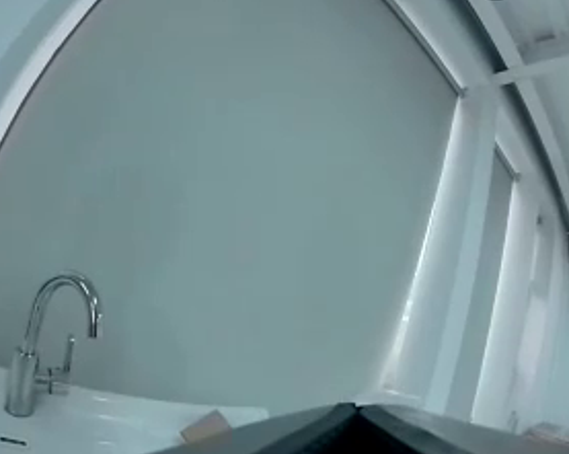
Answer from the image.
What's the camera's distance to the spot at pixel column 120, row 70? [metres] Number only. 0.749
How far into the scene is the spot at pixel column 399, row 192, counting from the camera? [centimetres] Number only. 131.8
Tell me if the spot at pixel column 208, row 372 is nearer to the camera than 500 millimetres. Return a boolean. False
